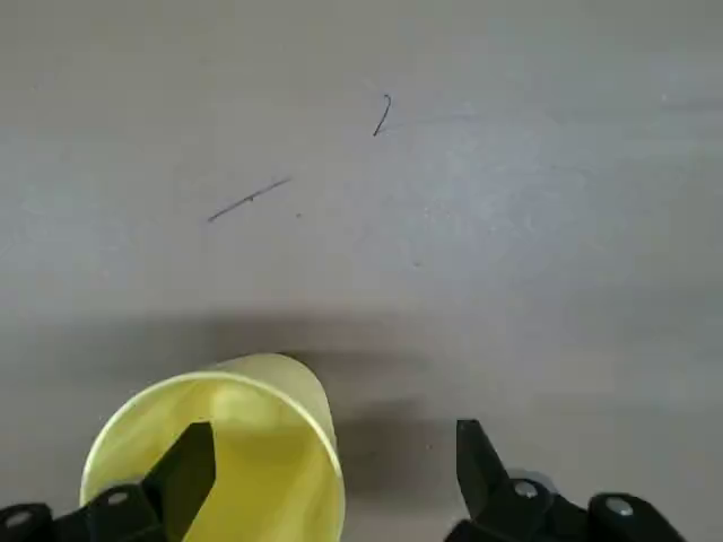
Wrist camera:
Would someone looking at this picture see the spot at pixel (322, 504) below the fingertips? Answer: Yes.
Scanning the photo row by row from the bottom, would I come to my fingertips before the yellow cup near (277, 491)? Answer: No.
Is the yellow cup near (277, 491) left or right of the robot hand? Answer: Left for the yellow cup near (277, 491).
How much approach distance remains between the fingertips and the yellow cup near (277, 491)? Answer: The yellow cup near (277, 491) is 1.7 centimeters ahead.
